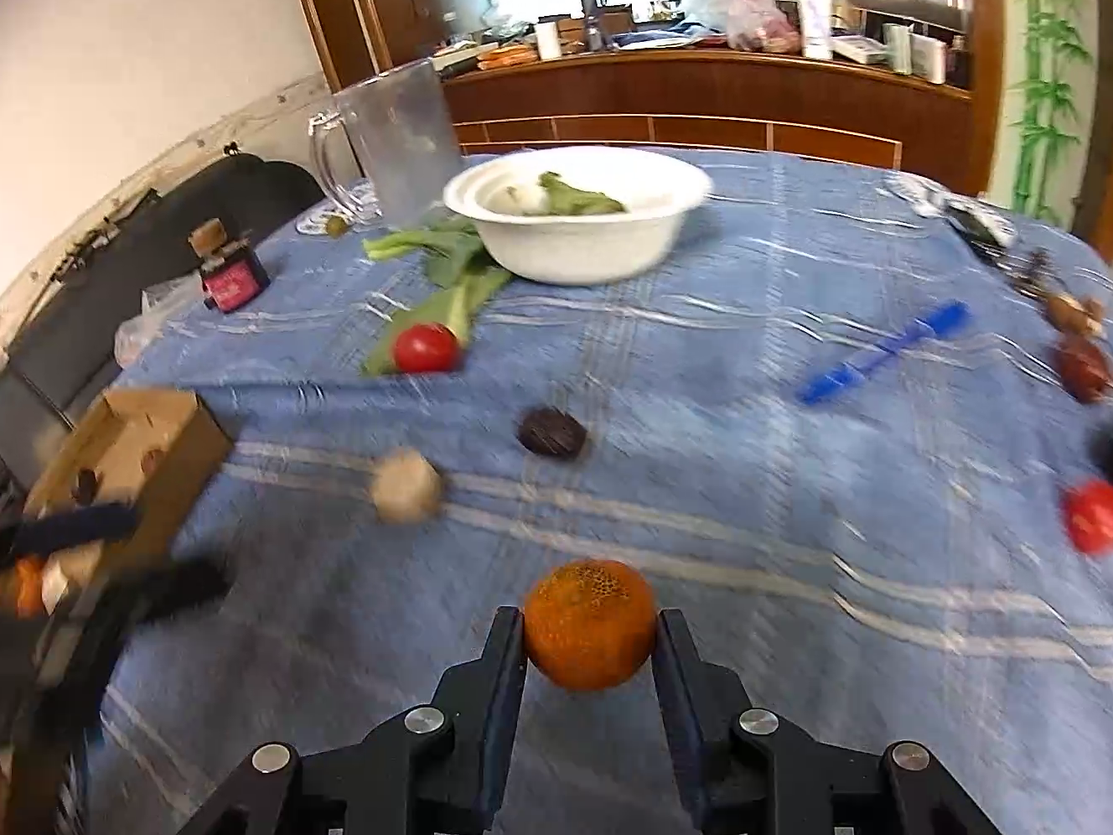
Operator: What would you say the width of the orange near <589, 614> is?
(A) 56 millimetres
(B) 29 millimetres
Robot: B
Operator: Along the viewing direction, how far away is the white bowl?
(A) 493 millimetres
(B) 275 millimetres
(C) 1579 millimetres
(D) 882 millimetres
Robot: B
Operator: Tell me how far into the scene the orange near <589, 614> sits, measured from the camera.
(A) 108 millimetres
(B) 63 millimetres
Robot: A
